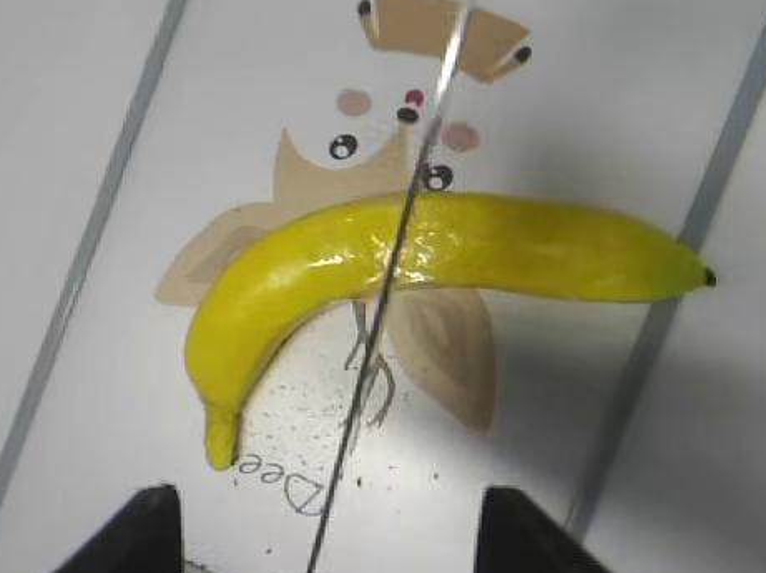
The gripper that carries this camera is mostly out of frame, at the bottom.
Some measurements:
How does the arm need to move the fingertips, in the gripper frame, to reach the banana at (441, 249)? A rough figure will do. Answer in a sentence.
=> My fingers reach the banana at (441, 249) once I move 4cm to the right, 0cm up and 16cm forward.
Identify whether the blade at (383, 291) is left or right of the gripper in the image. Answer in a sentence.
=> Relative to the end effector, the blade at (383, 291) falls on the right.
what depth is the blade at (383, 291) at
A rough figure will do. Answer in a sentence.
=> From where the picture was taken, the blade at (383, 291) is about 28cm away.
